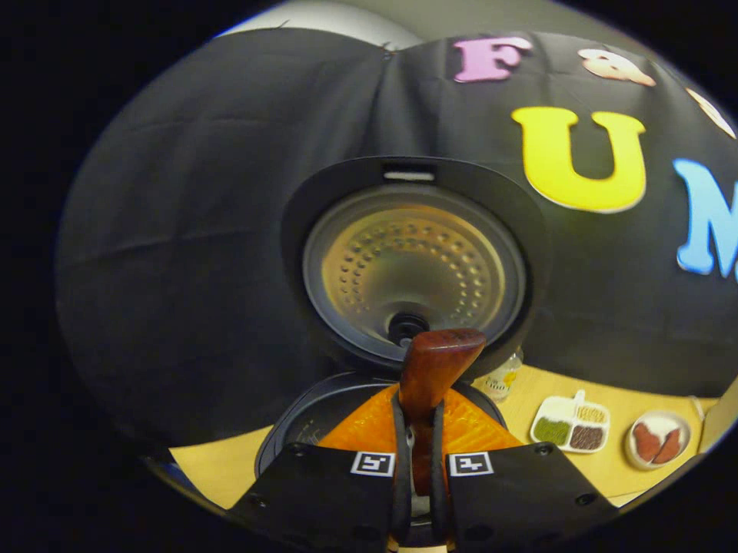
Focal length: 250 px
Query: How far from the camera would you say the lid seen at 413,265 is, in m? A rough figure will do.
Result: It's 0.22 metres away.
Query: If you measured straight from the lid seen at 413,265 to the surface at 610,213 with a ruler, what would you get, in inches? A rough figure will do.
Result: It's about 21 inches.
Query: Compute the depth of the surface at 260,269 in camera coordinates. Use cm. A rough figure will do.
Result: Maybe 72 centimetres.
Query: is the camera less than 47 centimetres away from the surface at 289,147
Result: No.
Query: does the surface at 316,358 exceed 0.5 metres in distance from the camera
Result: Yes.
